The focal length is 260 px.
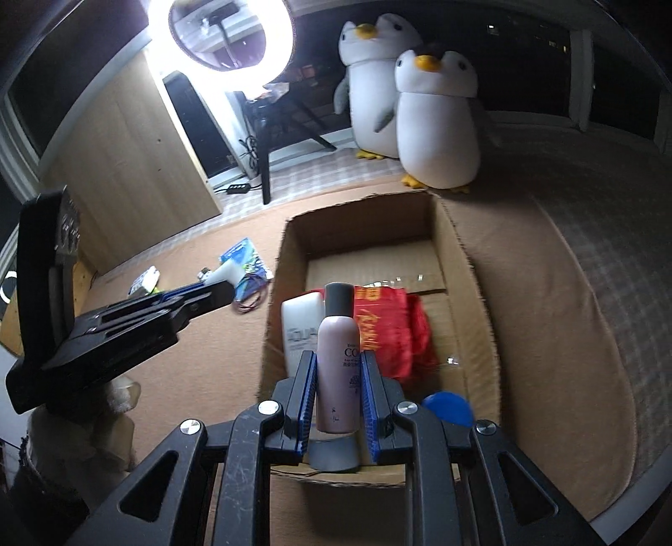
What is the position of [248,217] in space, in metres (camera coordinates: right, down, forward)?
(-0.160, -0.132, 0.436)

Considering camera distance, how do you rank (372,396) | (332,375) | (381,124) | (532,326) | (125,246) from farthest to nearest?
1. (125,246)
2. (381,124)
3. (532,326)
4. (332,375)
5. (372,396)

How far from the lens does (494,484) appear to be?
0.042 meters

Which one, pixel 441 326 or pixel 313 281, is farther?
pixel 313 281

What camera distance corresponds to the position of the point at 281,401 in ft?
0.285

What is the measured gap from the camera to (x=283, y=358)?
0.731ft

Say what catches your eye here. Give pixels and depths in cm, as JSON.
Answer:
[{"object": "loose blue packet", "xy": [244, 252], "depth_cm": 37.4}, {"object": "pink bottle", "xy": [338, 357], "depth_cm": 11.1}, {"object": "blue lid", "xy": [447, 408], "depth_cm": 17.6}, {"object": "red bag", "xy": [395, 328], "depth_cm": 20.2}, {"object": "cardboard box", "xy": [462, 269], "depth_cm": 20.5}, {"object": "white bottle", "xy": [300, 328], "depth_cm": 20.2}]

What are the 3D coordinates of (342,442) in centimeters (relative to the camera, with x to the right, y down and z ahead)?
(0.4, 11.6, 17.4)

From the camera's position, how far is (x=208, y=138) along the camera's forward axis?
0.470 meters

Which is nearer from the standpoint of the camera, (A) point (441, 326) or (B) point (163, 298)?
(B) point (163, 298)

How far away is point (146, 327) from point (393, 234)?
269 millimetres

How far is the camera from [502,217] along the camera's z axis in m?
0.285

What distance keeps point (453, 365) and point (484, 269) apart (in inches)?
4.60

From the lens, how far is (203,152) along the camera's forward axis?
50.3 cm

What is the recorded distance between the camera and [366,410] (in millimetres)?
87

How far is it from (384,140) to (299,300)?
1.085 ft

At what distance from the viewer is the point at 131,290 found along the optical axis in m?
0.390

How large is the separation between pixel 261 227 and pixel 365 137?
0.241m
